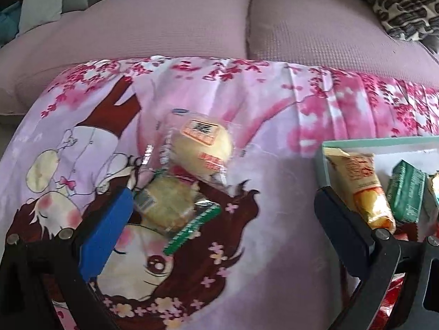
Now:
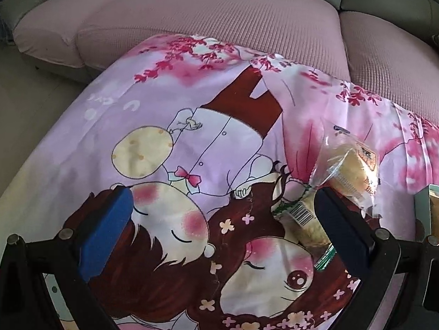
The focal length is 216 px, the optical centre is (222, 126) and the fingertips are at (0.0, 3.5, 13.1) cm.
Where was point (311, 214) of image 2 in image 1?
[152, 199]
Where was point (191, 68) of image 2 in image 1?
[79, 93]
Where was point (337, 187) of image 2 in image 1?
[186, 168]
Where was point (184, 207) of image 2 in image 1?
[67, 207]
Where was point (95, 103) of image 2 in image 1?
[18, 143]
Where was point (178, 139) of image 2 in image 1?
[61, 156]
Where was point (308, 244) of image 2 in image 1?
[158, 229]
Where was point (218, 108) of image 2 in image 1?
[89, 122]
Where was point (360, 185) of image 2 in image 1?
[199, 162]
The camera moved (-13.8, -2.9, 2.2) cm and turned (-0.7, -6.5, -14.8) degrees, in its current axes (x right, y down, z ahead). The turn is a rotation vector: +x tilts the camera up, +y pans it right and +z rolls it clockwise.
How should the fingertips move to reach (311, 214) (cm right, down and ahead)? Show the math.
Match in image 1: (152, 199)
Lens distortion: too large to triangulate
Depth ≈ 16.9 cm
Right of the camera ≈ 7.9 cm
Down from the camera ≈ 7.8 cm
From the fingertips = (right, down, depth) - fingertips = (7.9, 7.8, 16.9) - (0.0, 3.5, 13.1) = (7.9, 4.3, 3.8) cm
Between the fingers? no
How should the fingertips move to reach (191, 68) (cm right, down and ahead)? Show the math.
Match in image 1: (79, 93)
Lens distortion: too large to triangulate
Depth ≈ 30.5 cm
Right of the camera ≈ -4.4 cm
Down from the camera ≈ -8.5 cm
From the fingertips = (right, down, depth) - fingertips = (-4.4, -8.5, 30.5) - (0.0, 3.5, 13.1) = (-4.4, -12.0, 17.4) cm
Between the fingers? no
